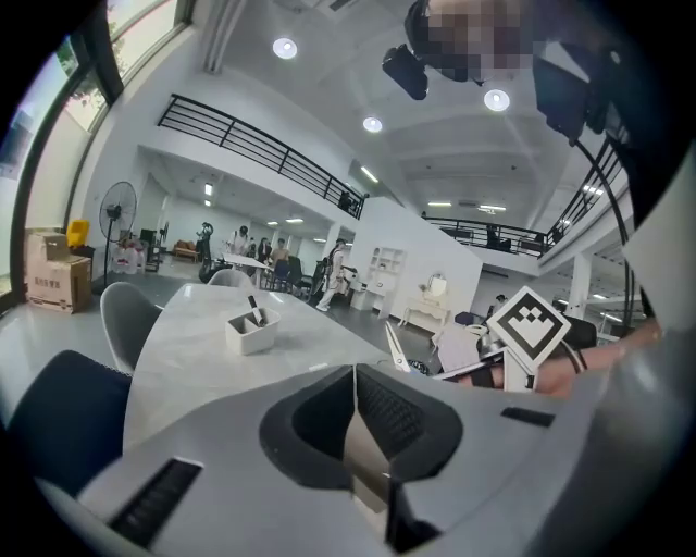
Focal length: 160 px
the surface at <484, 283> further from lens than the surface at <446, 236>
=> yes
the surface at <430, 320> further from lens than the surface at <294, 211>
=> no
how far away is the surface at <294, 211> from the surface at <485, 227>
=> 5.66 metres
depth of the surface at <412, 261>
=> 3.82 metres
